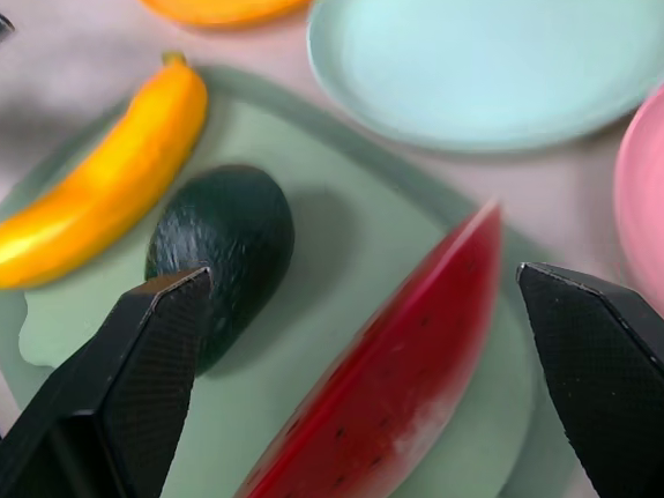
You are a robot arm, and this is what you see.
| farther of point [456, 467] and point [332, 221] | point [332, 221] |
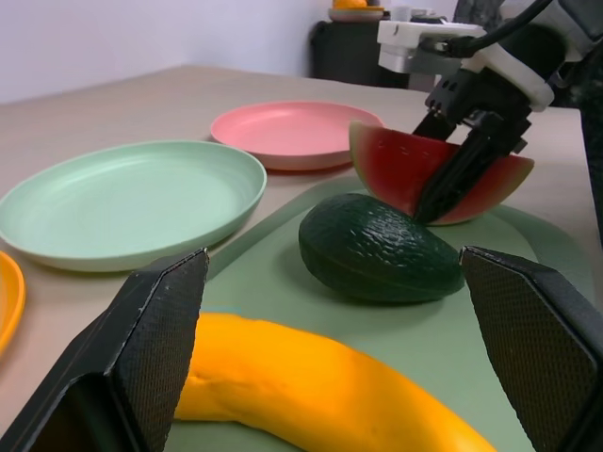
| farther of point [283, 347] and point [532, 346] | point [283, 347] |
